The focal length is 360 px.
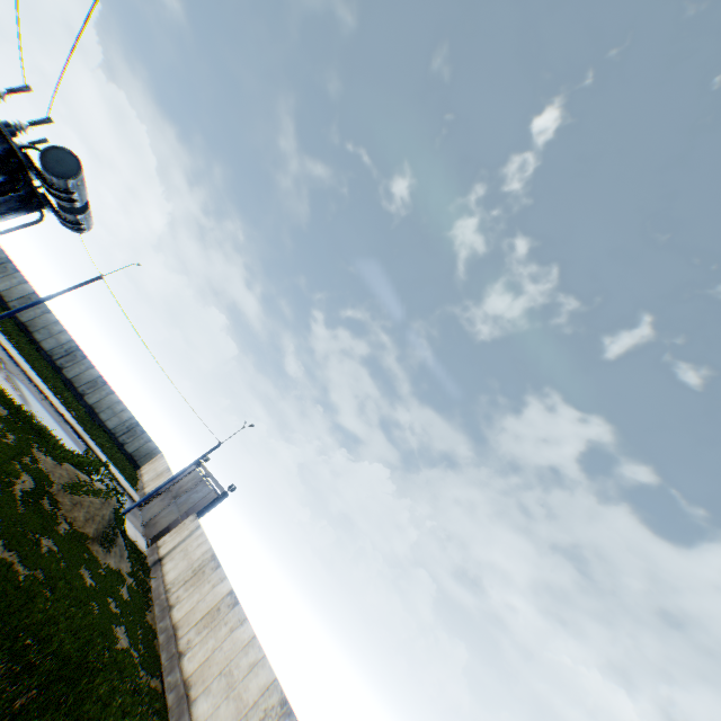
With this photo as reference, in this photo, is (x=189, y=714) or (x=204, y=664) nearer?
(x=189, y=714)

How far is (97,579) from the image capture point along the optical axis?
621 inches

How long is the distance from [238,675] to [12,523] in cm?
969

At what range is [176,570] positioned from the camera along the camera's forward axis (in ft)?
70.3

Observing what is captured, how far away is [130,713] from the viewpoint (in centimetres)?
1105

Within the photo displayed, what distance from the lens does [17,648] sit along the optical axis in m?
8.95

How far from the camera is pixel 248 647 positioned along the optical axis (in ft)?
47.3

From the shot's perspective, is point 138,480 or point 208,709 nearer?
point 208,709

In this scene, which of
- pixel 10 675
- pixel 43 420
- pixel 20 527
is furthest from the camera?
pixel 43 420

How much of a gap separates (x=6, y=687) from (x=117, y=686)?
4.79 m

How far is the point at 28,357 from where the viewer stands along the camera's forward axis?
32.8 metres

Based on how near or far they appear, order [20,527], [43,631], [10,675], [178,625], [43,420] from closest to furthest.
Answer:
1. [10,675]
2. [43,631]
3. [20,527]
4. [178,625]
5. [43,420]

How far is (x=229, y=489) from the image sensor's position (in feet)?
93.9

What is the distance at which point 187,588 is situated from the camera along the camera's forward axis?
63.8 feet

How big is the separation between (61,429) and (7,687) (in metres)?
24.4

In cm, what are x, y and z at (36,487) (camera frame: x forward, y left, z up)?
(1537, 1381, -540)

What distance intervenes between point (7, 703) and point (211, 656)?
9156 mm

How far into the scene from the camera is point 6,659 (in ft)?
28.9

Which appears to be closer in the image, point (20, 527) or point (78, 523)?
point (20, 527)

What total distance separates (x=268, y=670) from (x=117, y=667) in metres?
5.12

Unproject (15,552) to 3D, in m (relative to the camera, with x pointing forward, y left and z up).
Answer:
(11.93, 11.43, -6.36)

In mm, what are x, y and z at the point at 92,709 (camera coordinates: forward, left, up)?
(9969, 7399, -9642)

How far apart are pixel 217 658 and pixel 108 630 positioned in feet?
14.1
